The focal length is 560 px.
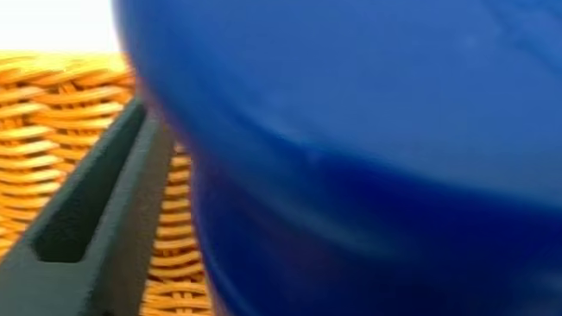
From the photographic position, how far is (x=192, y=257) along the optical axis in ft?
0.696

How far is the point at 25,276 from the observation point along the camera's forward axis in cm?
8.2

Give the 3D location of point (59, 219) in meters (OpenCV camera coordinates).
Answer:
(-0.035, 0.010, 0.092)

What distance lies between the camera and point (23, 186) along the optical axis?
19.8 cm

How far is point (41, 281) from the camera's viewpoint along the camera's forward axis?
8.1 centimetres

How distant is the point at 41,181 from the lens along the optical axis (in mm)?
197

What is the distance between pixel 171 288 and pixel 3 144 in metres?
0.079

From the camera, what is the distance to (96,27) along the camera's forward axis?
0.565 feet

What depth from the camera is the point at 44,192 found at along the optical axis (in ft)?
0.652

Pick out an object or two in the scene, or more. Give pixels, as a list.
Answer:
- navy-capped bottle (466, 85)

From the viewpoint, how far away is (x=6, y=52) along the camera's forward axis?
0.174m

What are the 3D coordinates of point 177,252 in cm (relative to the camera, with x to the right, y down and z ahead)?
(-3.8, 3.5, 21.2)
